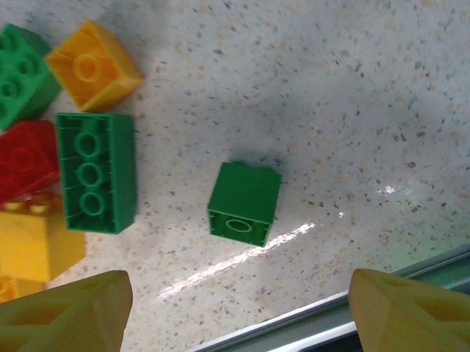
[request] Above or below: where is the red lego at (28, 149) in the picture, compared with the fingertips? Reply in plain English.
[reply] In the picture, the red lego at (28, 149) is above the fingertips.
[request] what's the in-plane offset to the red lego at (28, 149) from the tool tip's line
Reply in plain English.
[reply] 114 mm to the left and 18 mm up, then it's aligned.
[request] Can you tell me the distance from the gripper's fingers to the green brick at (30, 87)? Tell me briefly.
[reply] Roughly 151 mm.
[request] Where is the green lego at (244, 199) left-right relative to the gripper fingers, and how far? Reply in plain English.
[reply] Roughly 2 mm to the right for the green lego at (244, 199).
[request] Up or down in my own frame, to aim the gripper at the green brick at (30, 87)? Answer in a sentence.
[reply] For pointing at the green brick at (30, 87), the required vertical shift in the tool frame is up.
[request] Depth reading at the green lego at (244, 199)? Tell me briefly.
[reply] About 137 mm from the camera.
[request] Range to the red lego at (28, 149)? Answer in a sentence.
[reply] I'd estimate 154 mm.
